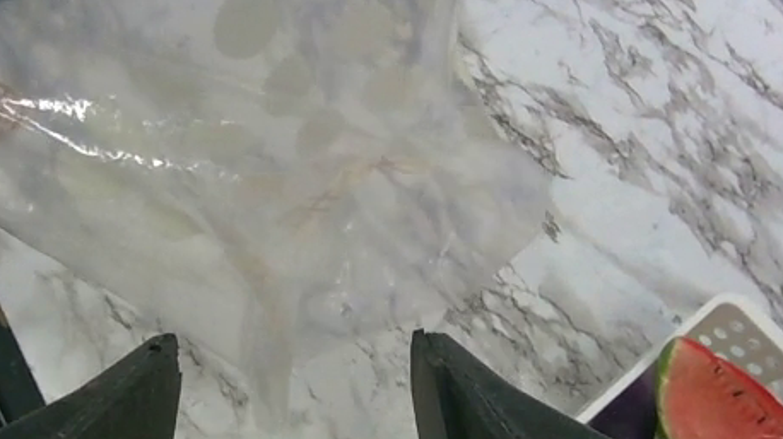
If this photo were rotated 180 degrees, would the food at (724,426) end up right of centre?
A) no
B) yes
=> A) no
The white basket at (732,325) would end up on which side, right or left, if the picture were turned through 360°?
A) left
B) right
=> B) right
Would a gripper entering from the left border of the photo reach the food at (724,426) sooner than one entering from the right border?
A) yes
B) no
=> B) no
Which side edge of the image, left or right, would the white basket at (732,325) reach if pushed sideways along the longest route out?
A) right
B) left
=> B) left
